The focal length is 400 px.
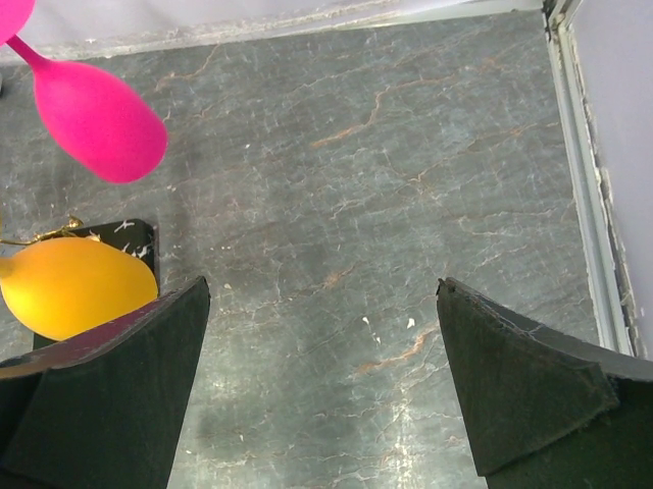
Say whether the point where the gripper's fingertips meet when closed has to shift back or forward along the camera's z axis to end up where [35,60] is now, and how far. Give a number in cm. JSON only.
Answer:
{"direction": "forward", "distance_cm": 12.2}

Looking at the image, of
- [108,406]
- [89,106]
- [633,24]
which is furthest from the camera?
[633,24]

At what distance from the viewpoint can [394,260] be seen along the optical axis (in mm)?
438

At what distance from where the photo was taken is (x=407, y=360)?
41.1 centimetres

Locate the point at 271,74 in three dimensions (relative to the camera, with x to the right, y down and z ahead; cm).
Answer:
(-7.1, -22.3, 51.7)

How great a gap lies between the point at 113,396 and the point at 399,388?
362 millimetres

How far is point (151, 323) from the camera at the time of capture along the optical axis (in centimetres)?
10.0

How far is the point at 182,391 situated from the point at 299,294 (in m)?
0.32

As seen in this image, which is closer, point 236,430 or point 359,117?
point 236,430

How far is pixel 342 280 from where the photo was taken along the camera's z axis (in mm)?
440

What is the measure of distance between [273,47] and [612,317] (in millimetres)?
510

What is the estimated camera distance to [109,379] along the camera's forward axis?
0.08m

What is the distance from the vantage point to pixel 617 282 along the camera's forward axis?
1.438 feet

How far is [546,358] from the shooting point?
7.8cm

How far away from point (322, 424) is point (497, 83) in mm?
436

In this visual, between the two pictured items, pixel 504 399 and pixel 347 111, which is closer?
pixel 504 399

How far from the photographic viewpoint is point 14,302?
0.25 m

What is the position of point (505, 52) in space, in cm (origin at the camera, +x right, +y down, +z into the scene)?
(21.9, -23.6, 48.1)

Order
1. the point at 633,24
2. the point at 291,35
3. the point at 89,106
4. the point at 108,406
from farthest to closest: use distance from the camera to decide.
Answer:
the point at 291,35 > the point at 633,24 > the point at 89,106 > the point at 108,406

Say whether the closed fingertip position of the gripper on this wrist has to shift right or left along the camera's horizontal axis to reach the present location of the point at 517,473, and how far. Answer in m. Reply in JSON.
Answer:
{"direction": "right", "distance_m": 0.046}

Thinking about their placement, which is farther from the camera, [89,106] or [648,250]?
[648,250]

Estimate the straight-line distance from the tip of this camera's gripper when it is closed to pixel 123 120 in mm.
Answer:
266

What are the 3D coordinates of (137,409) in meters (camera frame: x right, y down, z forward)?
(-0.045, 0.039, 0.093)

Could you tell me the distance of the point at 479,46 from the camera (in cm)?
48.8

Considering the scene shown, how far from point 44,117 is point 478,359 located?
34.9 centimetres

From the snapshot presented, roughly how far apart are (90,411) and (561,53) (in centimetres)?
60.1

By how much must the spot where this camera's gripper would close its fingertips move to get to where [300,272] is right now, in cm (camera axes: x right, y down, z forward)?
(-2.7, 1.3, 29.9)
